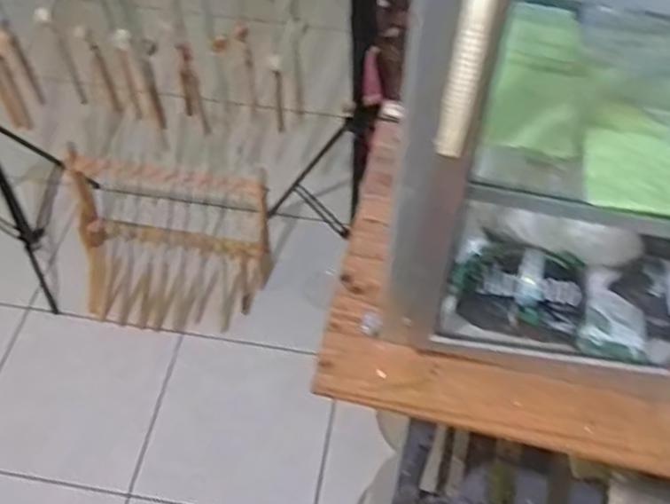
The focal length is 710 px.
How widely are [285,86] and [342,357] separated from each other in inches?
28.93

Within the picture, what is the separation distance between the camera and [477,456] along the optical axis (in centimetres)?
118.3

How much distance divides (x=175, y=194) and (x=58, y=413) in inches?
22.28

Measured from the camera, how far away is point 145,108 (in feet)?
4.836

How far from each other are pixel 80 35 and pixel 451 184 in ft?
3.111

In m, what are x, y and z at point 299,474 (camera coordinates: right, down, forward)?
(-0.074, 0.469, 1.499)

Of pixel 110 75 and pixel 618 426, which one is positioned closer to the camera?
pixel 618 426

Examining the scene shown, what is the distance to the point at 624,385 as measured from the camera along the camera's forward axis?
758 millimetres

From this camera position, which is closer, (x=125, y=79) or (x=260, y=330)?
(x=125, y=79)

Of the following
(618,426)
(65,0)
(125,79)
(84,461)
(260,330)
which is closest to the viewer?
(618,426)

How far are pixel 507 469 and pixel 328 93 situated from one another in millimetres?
1241

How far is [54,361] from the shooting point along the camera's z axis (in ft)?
5.469

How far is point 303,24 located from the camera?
4.221 ft

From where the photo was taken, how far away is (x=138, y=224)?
5.580ft

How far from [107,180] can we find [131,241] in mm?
183

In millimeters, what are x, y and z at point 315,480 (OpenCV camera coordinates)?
(-40, 478, 1487)

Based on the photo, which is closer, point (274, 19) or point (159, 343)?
point (274, 19)

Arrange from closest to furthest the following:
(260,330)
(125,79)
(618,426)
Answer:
(618,426), (125,79), (260,330)

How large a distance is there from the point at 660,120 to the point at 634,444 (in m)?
0.342

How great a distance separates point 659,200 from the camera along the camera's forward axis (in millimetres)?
596

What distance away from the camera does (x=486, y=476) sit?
1171mm

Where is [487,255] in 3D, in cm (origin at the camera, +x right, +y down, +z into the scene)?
(16.0, 0.3, 74.5)

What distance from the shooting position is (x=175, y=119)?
1.499 metres
